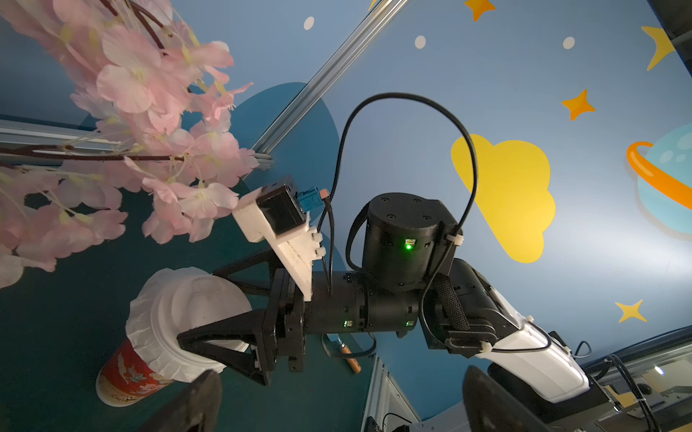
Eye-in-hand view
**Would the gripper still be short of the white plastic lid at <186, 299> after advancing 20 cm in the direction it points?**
no

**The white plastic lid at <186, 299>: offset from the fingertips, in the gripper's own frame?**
Go 5.8 in to the left, 2.8 in down and 4.4 in forward.

